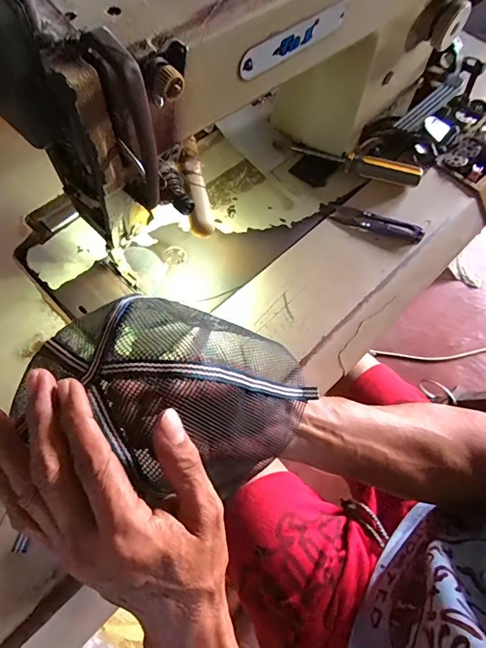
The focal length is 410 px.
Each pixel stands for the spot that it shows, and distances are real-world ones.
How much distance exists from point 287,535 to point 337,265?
0.289 metres

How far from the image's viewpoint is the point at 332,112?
434 mm

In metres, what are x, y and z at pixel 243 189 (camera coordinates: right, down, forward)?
(0.000, -0.151, 0.458)

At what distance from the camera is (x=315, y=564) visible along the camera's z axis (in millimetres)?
419

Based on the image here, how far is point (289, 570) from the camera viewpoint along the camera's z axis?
1.362ft

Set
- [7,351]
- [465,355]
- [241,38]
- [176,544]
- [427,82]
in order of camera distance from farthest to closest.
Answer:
[465,355] → [427,82] → [7,351] → [241,38] → [176,544]

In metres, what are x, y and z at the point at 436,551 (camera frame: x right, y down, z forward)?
(0.155, 0.181, 0.326)

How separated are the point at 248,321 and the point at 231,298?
0.030 m

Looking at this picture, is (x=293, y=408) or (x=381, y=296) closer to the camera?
(x=293, y=408)

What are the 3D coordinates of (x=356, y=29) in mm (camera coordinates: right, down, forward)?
(90, -232, 321)

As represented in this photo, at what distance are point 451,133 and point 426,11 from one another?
0.511 ft

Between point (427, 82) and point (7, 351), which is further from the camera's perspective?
point (427, 82)

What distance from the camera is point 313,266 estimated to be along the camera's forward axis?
1.376ft

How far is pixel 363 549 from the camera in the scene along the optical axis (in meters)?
0.435

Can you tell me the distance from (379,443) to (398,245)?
215 millimetres

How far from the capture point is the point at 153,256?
41.2 cm

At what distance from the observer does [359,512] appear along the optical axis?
18.33 inches

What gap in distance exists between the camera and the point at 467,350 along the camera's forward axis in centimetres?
125.1

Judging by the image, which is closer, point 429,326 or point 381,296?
point 381,296

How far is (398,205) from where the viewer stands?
0.456 meters

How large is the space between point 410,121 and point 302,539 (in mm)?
452

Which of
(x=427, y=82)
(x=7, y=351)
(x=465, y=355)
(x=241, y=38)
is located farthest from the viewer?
(x=465, y=355)

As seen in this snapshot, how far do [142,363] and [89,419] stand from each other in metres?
0.040
